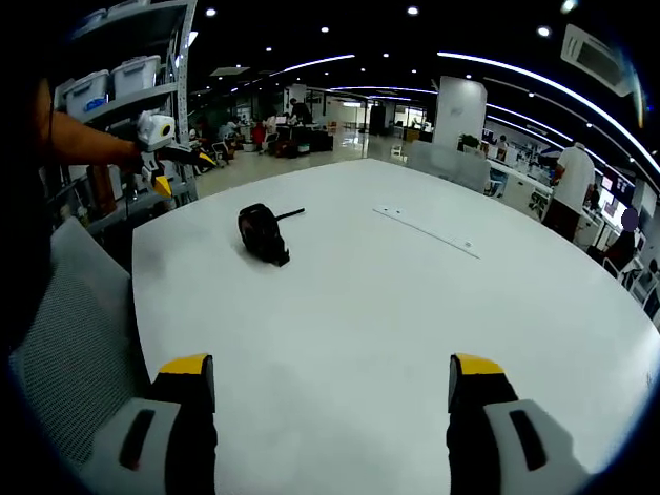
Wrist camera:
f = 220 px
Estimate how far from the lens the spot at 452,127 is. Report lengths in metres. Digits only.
4.541
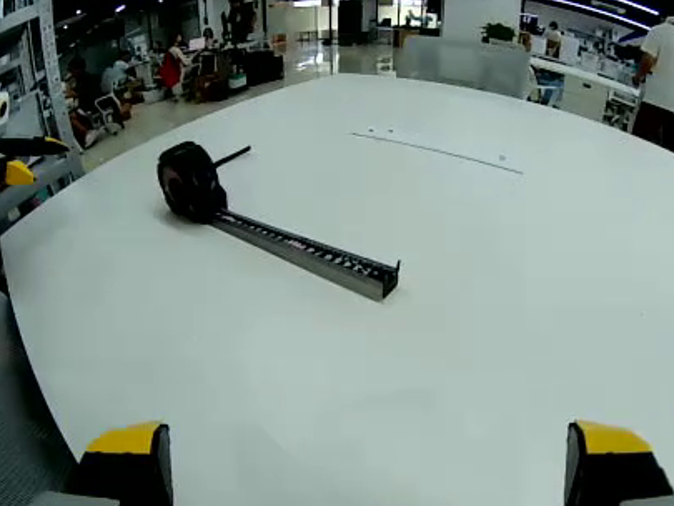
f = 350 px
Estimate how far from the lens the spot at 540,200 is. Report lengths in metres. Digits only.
0.390
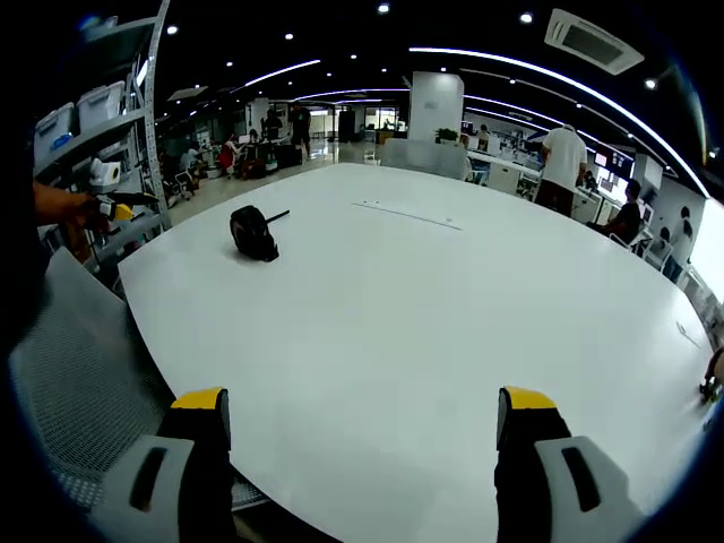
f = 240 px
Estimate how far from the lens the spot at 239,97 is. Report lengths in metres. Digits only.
4.210
